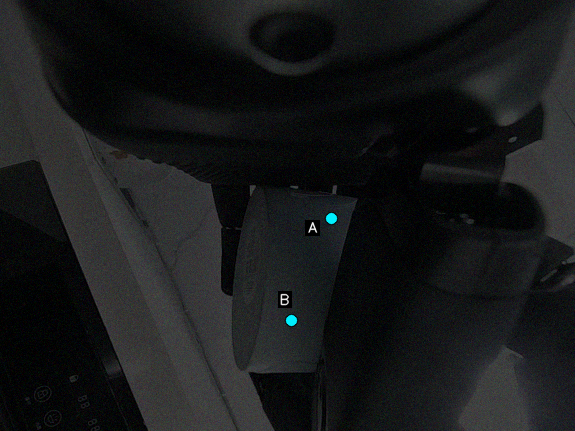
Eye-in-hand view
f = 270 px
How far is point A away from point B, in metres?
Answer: 0.036
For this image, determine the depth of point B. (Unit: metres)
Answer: 0.087
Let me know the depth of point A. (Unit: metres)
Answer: 0.095
